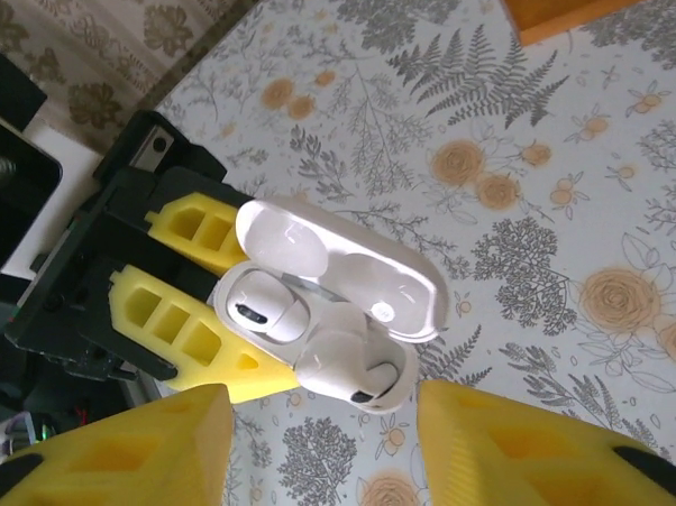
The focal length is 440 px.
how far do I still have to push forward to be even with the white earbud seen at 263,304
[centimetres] 2.5 cm.
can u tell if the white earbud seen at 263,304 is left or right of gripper Left.
